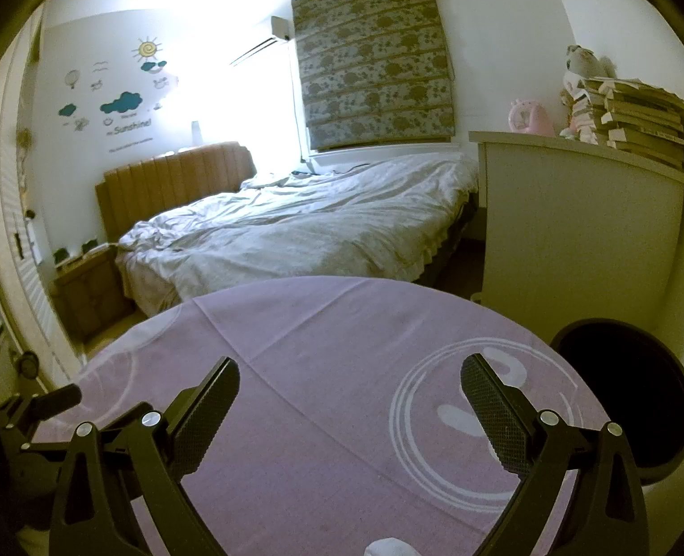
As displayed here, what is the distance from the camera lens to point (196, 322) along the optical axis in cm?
31.9

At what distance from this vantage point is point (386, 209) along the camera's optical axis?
1.035m

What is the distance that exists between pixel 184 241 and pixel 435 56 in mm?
1947

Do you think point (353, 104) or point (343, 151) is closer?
point (353, 104)

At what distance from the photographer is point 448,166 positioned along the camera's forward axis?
1.363 meters

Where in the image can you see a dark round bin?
(622,403)

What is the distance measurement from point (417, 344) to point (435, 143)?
5.887ft

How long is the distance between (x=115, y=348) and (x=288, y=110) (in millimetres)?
2551

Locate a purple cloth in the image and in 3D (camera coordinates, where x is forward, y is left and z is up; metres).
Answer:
[323,345], at (0.262, 0.018, -0.065)

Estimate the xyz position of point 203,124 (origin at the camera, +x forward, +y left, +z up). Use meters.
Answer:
(2.201, 1.385, 1.538)

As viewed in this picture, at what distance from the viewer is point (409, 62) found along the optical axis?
145.5 centimetres

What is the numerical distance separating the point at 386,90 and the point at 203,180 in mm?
1772

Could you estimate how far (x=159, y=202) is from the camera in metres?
1.920

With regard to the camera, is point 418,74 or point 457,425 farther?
point 418,74

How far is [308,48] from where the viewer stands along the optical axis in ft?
5.783

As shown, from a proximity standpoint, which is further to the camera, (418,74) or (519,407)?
(418,74)

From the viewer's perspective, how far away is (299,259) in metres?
0.615

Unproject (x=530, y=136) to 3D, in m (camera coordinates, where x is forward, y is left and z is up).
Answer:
(0.433, -0.401, 0.306)

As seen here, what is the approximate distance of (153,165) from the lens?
1818 millimetres
